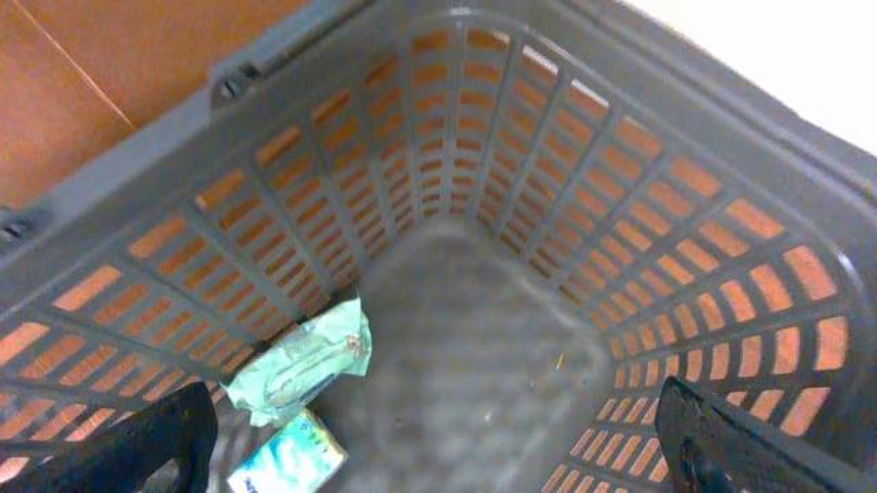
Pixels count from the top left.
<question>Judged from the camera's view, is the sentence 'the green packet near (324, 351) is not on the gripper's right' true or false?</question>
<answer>True</answer>
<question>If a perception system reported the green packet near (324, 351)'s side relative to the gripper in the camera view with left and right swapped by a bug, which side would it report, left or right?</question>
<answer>Right</answer>
